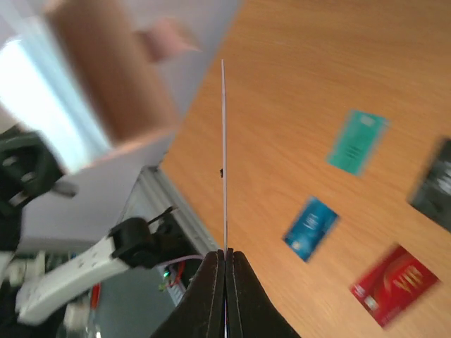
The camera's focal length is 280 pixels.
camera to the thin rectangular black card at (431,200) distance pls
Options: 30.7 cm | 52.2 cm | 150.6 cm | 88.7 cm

30.7 cm

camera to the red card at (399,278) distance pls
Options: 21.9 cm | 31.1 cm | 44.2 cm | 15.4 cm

31.1 cm

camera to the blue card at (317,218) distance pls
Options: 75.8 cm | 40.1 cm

40.1 cm

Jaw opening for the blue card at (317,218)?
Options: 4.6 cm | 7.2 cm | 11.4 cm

4.6 cm

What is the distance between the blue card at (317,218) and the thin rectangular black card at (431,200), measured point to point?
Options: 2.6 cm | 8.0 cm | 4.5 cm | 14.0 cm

14.0 cm

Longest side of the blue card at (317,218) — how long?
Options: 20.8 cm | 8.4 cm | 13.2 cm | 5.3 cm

8.4 cm

